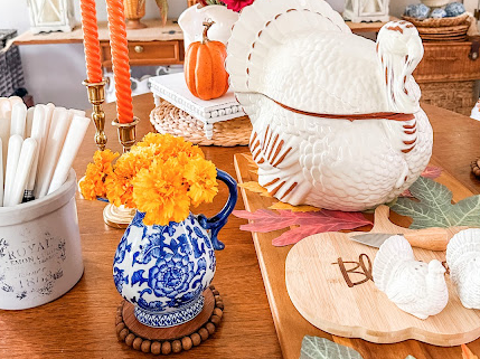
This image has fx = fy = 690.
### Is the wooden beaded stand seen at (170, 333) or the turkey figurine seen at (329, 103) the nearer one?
The wooden beaded stand is closer to the camera.

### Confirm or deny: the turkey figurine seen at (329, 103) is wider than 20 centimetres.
Yes

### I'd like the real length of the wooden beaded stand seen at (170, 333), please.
Probably 11.7 centimetres.

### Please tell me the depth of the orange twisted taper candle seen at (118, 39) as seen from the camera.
The depth is 92.4 centimetres.

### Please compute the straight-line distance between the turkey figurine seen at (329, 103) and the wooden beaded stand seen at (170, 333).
Just about 34.0 centimetres.

